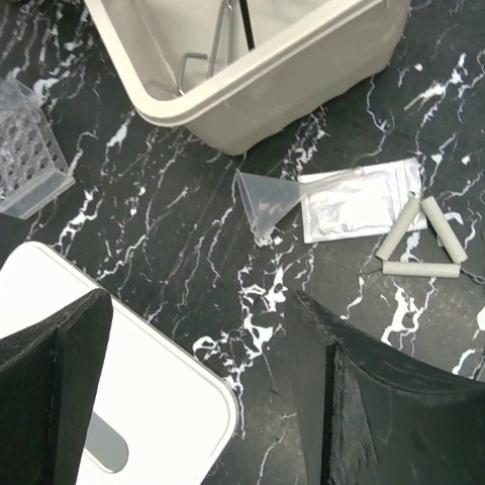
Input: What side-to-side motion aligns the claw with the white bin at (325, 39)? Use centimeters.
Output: Right: 7.8 cm.
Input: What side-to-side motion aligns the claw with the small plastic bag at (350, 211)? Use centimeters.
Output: Right: 12.0 cm.
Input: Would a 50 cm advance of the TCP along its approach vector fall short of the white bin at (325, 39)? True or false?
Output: False.
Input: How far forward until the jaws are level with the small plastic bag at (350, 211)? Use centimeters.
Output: 17.4 cm.
